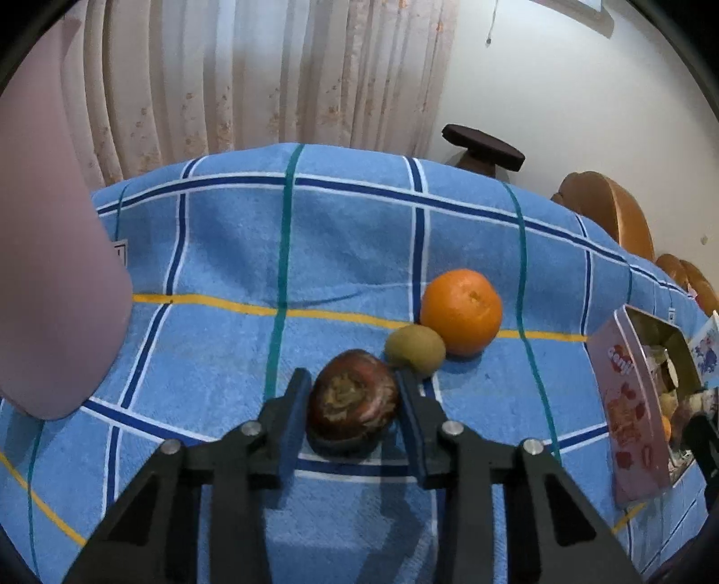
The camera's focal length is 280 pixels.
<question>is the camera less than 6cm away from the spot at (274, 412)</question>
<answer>nope</answer>
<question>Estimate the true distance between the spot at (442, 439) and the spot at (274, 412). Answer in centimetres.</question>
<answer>5.5</answer>
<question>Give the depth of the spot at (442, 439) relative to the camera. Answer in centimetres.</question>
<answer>7.2</answer>
